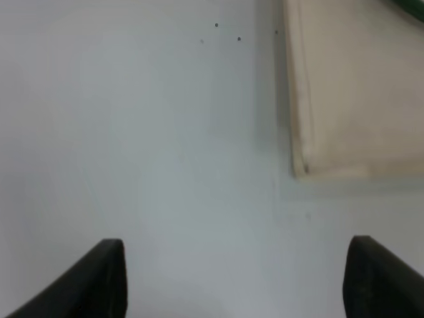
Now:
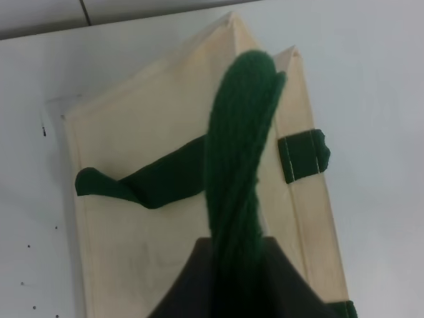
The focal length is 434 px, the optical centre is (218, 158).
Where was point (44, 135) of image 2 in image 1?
out of view
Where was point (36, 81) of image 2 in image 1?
out of view
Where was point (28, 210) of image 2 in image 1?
out of view
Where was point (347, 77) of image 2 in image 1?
out of view
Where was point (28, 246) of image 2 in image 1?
out of view
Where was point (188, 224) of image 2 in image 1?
out of view
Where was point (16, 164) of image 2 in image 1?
out of view
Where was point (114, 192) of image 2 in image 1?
out of view
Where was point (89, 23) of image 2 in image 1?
out of view
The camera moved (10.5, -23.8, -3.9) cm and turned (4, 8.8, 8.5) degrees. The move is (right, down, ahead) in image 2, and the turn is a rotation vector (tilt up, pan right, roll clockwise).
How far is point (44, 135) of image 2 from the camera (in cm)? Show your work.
Same point in image 1: out of view, so can't triangulate
Depth: about 46.5 cm
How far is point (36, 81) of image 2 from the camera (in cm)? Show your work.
Same point in image 1: out of view, so can't triangulate
Depth: about 47.6 cm
